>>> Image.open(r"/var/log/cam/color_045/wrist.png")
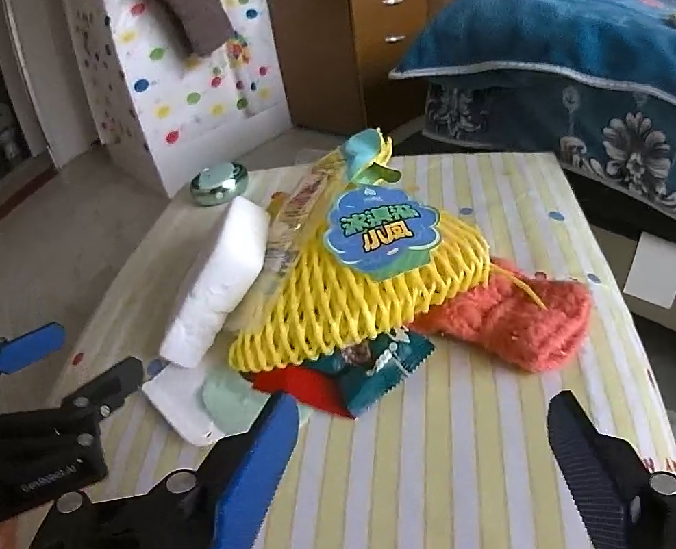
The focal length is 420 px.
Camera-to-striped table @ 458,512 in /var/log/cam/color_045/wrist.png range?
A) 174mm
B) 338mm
A) 174mm
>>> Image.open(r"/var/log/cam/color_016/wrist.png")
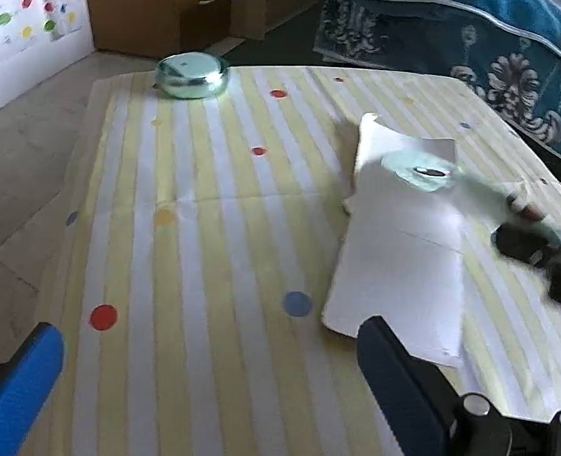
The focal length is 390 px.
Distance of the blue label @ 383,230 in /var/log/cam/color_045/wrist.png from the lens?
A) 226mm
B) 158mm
A) 226mm
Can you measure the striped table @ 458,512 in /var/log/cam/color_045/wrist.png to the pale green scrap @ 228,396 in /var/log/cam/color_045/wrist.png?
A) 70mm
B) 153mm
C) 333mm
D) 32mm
B) 153mm
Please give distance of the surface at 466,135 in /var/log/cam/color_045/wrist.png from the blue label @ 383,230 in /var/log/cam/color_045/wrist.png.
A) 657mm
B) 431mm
B) 431mm
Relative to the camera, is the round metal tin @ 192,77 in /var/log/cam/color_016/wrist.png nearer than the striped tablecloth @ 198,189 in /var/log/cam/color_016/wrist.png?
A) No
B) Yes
A) No
